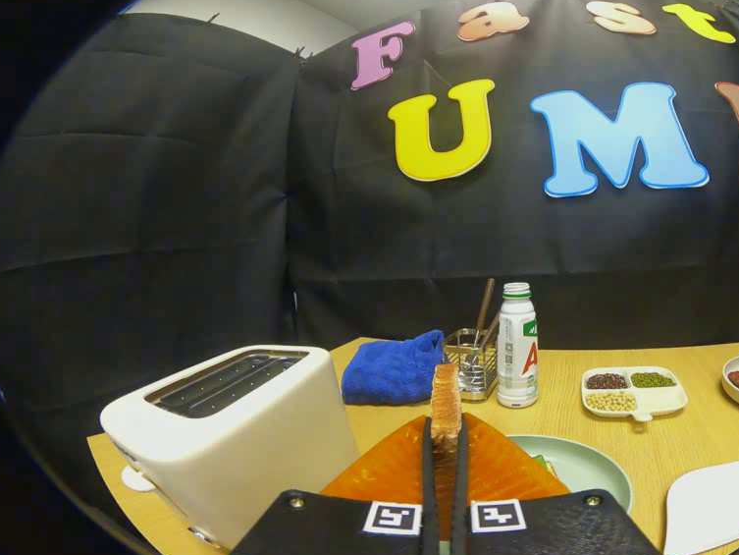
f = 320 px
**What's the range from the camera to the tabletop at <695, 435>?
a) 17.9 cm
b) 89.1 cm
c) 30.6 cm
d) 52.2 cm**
a

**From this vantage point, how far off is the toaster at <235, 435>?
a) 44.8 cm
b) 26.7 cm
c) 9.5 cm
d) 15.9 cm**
d

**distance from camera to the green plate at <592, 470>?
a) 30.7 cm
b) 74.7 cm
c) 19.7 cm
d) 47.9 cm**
c

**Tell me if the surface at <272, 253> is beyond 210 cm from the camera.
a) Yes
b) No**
b

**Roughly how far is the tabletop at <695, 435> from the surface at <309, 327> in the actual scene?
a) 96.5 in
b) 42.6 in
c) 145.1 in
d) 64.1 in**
b

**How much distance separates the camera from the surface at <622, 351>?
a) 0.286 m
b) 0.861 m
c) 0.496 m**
c

